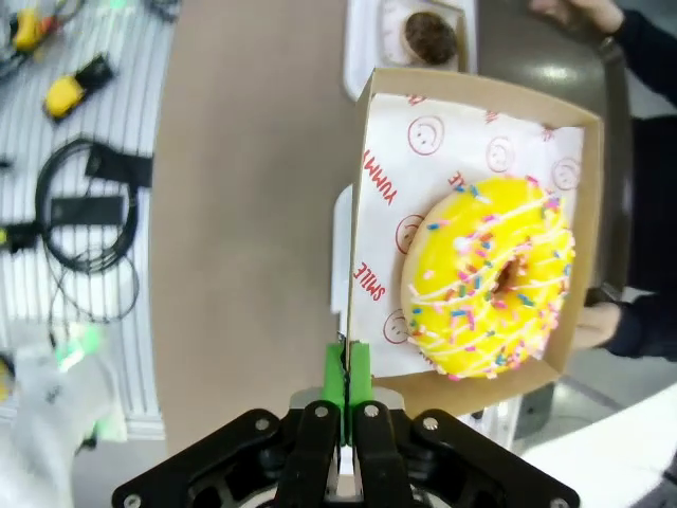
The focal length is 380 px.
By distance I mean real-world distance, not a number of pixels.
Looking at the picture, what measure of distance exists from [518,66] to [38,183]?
766 mm

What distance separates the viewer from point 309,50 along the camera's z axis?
495 millimetres

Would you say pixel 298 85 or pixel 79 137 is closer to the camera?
pixel 298 85

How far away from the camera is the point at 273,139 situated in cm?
50.2

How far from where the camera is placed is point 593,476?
86.2 centimetres

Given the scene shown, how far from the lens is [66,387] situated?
474 mm

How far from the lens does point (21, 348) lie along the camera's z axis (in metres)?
0.508

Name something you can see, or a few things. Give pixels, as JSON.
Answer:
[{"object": "cardboard box", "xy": [367, 185]}, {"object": "yellow donut", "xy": [492, 277]}]

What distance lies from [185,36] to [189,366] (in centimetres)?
47.6

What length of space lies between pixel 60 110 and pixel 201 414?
0.568 meters

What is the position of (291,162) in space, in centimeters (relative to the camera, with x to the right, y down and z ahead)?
(-6.6, -13.8, 51.2)

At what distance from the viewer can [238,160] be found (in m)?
0.494

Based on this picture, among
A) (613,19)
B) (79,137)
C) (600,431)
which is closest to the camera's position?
(613,19)

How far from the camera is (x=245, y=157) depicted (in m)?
0.496

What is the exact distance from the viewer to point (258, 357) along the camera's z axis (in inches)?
21.09

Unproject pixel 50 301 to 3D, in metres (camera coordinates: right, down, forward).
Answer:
(-0.536, 0.070, 0.565)

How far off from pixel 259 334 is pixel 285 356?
0.050 meters

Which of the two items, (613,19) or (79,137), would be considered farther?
(79,137)
